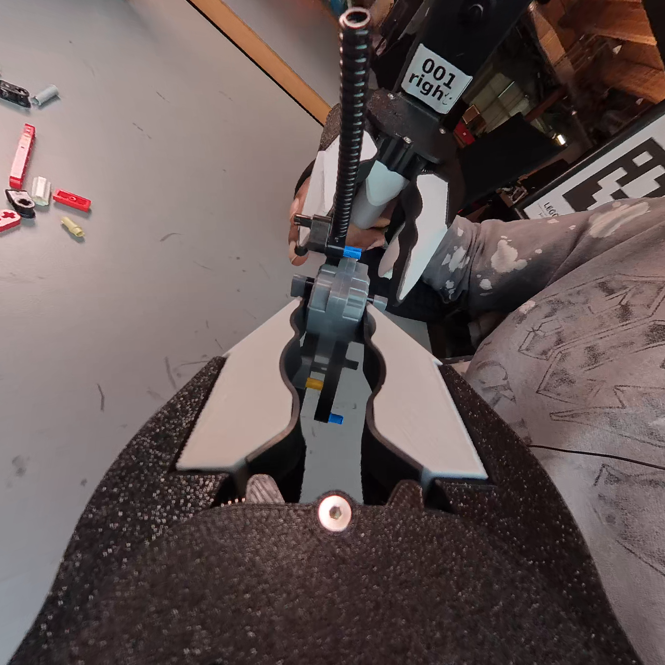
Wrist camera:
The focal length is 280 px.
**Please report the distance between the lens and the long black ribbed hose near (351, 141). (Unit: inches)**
3.5 in

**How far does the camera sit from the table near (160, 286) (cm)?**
18.7 cm

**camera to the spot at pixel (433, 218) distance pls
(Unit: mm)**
168 mm

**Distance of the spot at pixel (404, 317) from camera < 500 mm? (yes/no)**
yes

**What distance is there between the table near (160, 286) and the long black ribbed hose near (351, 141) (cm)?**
15.8 cm

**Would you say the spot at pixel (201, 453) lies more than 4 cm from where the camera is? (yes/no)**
yes

